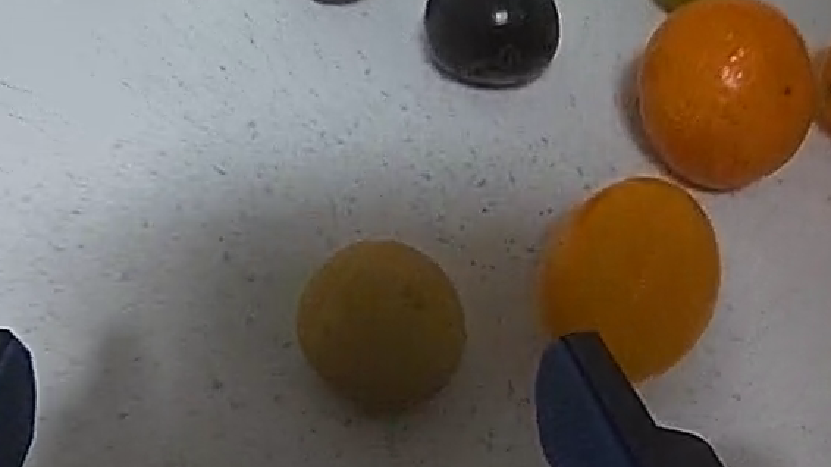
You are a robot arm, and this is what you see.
Width across the tan round fruit at [380, 323], please. Round it.
3 cm
In this picture, how far from the camera is the tan round fruit at [380, 323]? Round it.
14 cm
